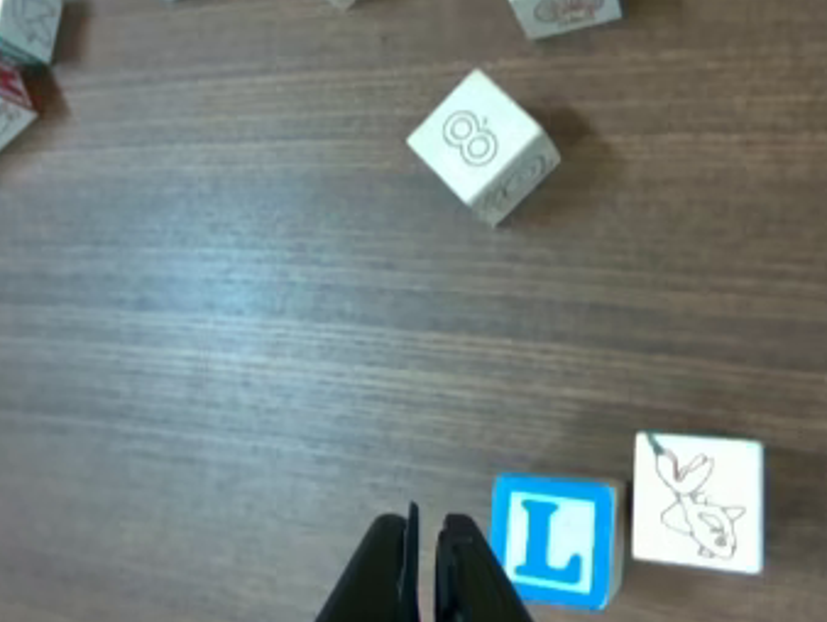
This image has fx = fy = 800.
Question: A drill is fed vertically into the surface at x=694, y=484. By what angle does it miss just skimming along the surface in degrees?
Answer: 89

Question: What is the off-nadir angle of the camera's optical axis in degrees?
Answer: 23

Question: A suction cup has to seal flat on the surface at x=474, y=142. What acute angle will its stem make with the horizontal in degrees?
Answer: 84

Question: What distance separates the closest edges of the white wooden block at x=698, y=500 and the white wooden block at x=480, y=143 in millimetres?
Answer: 76

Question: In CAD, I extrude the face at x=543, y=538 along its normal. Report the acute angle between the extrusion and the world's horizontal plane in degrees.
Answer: 88

